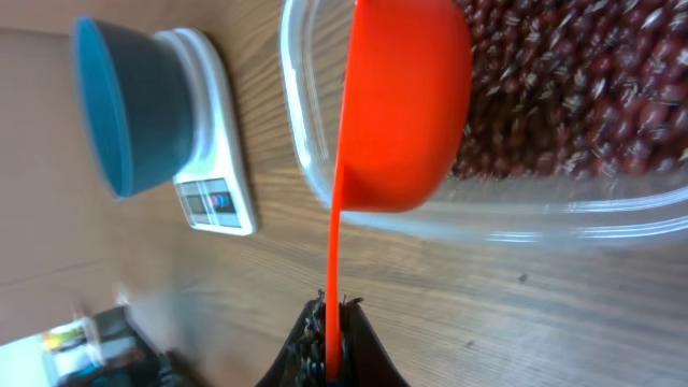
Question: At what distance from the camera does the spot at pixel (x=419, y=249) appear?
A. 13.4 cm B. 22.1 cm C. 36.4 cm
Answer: B. 22.1 cm

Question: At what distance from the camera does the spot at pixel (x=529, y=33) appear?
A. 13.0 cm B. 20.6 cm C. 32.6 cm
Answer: A. 13.0 cm

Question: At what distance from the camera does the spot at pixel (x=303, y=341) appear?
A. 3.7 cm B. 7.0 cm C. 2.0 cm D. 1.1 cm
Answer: B. 7.0 cm

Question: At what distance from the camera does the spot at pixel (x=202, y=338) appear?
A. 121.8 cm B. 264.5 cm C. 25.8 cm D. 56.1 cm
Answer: D. 56.1 cm

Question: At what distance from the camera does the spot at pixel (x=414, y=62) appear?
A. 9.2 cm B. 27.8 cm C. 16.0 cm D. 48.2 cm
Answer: A. 9.2 cm

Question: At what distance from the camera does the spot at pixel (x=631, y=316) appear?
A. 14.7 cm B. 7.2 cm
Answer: A. 14.7 cm

